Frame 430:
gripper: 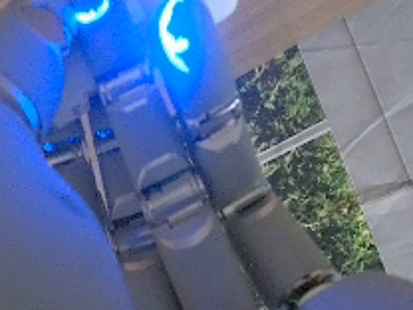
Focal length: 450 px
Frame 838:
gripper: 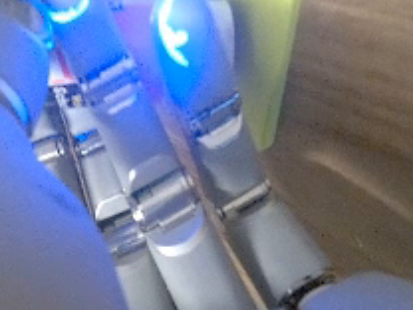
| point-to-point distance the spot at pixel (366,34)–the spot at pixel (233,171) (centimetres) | 4 |
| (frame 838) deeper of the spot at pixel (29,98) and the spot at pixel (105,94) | spot at pixel (105,94) |
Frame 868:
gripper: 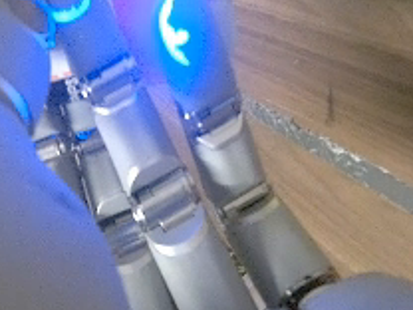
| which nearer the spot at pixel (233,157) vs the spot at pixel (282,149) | spot at pixel (233,157) |
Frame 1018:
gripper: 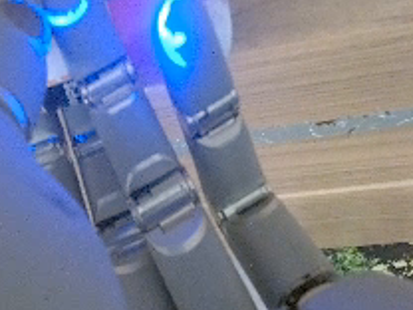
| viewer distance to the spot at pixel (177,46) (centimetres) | 12 |
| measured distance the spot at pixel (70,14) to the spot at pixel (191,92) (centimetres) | 4 |
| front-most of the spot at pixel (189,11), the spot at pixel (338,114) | spot at pixel (189,11) |
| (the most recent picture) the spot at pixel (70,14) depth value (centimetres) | 12 |
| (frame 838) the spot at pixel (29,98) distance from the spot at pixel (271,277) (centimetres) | 7 |
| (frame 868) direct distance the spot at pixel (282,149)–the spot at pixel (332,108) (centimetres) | 7 |
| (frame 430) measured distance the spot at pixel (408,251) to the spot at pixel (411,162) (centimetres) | 8 |
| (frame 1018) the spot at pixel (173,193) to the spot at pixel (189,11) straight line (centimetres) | 4 |
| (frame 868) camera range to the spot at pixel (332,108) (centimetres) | 26 |
